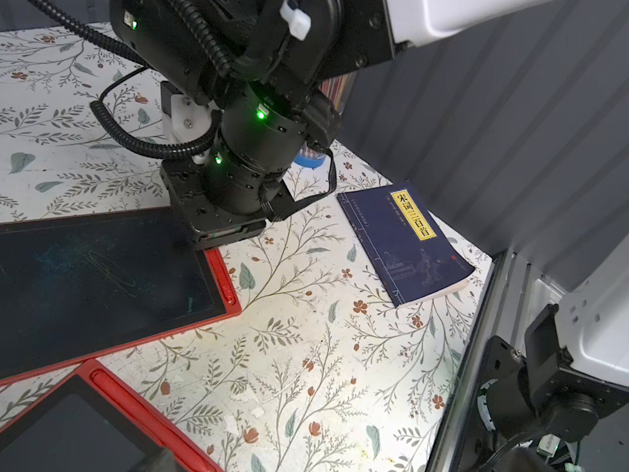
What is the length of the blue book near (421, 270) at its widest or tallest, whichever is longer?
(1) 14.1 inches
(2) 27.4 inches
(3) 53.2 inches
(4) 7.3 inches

(4)

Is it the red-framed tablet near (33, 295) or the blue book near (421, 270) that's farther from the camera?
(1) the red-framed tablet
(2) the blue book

(2)

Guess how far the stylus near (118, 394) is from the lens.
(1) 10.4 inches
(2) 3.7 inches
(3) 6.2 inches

(1)

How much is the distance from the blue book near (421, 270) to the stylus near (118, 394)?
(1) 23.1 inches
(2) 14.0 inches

(2)

